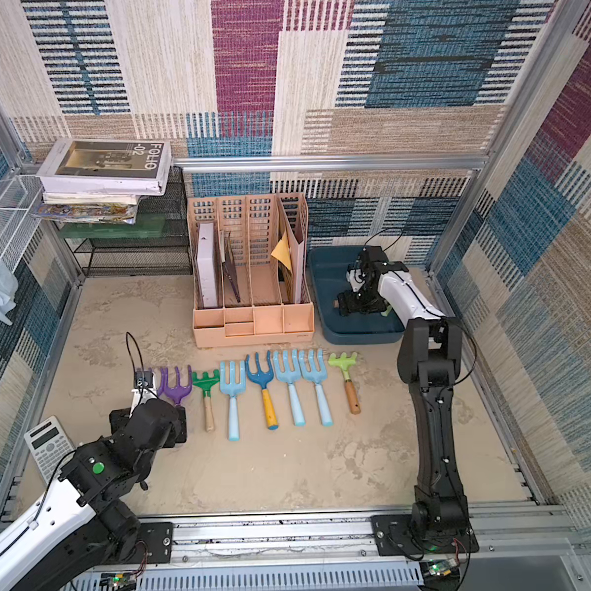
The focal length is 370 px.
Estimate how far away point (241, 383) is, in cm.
97.5
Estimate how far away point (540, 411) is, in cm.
84.6
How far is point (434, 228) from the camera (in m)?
1.163
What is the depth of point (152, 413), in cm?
56.8
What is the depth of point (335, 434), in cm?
89.4
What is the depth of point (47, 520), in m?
0.474
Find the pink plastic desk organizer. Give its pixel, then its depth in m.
(242, 259), 1.223 m
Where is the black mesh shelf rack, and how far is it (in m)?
(158, 237), 0.968 m
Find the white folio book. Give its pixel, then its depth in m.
(109, 167), 0.846 m
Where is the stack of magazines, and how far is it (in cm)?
(86, 208), 83.9 cm
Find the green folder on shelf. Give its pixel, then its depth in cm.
(144, 226), 103.2 cm
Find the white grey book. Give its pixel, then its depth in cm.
(207, 253), 98.4 cm
